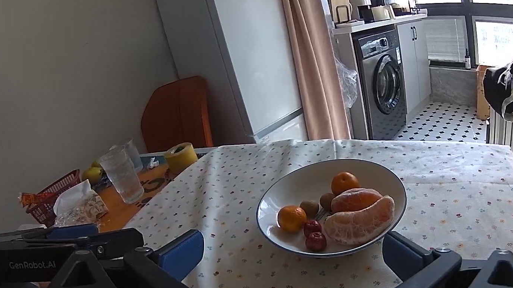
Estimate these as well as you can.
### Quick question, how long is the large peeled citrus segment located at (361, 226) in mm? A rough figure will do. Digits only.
87

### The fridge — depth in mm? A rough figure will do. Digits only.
943

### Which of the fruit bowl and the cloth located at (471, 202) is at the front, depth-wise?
cloth

